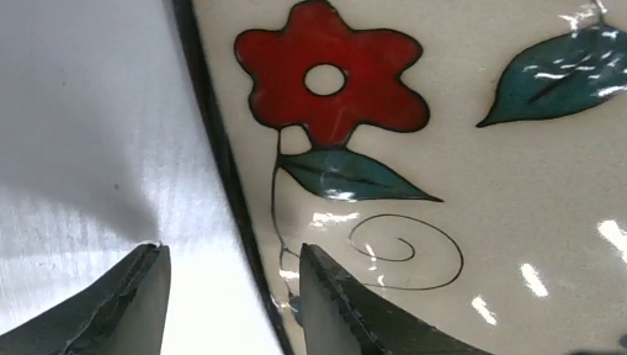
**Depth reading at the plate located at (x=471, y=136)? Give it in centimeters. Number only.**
12.7

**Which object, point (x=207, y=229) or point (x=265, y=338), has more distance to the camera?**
point (x=265, y=338)

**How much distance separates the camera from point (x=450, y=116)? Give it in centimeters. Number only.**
12.3

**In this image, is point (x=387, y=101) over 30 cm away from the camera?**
no

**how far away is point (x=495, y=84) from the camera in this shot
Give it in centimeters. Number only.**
11.9

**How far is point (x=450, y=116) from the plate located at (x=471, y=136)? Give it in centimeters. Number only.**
0.8

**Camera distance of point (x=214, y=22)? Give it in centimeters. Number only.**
10.8

